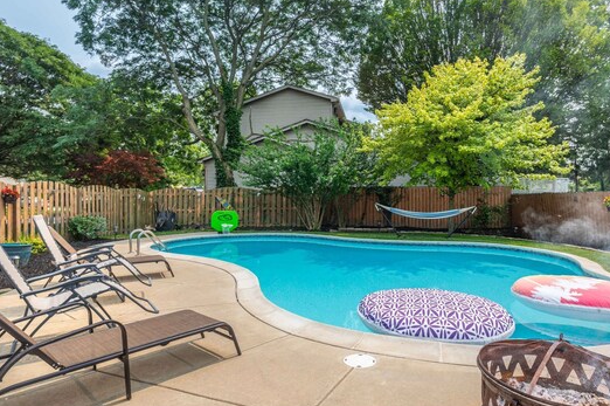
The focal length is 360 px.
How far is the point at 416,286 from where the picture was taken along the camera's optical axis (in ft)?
20.7

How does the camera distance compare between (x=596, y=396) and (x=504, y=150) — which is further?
(x=504, y=150)

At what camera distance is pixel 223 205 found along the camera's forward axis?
13358 mm

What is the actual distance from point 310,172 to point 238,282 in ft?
25.2

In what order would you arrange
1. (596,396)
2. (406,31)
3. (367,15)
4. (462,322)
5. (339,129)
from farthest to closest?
(406,31) > (367,15) > (339,129) > (462,322) > (596,396)

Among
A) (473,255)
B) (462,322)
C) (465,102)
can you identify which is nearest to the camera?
(462,322)

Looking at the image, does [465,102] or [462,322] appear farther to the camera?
[465,102]

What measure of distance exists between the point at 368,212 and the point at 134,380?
1240 centimetres

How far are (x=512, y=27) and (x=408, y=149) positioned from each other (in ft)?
37.7

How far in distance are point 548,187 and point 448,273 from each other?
11.6 m

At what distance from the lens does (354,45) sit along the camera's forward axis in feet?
58.5

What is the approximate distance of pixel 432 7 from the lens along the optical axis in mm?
19096

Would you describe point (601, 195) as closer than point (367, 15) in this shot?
Yes

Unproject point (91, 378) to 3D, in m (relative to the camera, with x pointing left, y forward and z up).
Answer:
(1.44, 2.38, -1.18)

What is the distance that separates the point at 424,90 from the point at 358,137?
8.58 feet

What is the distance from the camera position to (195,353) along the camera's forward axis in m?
2.77

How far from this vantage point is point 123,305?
4.00 metres

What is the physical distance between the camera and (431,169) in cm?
1053

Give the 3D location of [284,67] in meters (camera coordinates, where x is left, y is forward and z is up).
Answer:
(1.09, 19.38, 7.06)

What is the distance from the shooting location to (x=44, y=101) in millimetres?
17083

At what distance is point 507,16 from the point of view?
1755 centimetres

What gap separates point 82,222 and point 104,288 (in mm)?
7169

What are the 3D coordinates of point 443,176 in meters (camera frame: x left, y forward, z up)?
(-3.90, 10.41, 0.74)
